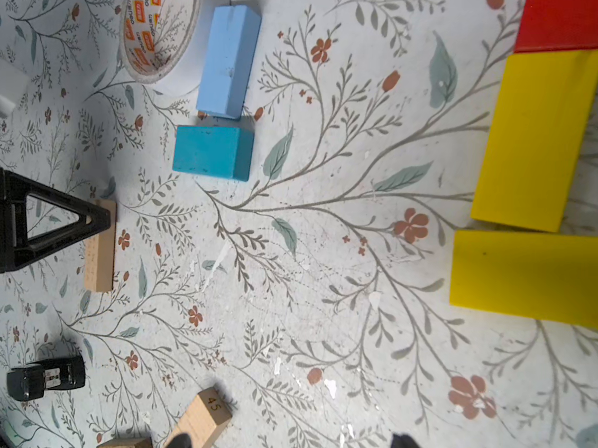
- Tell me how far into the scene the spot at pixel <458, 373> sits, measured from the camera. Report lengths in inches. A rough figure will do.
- I'd say 6 inches.
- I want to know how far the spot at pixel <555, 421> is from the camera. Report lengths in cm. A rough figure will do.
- It's 14 centimetres away.
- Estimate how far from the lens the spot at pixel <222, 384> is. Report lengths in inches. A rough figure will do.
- Its depth is about 9 inches.
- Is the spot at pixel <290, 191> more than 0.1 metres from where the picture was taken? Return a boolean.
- true
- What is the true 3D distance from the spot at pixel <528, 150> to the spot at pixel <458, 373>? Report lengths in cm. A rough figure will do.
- Straight line: 9 centimetres.
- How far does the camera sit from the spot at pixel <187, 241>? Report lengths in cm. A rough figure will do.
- It's about 27 centimetres away.
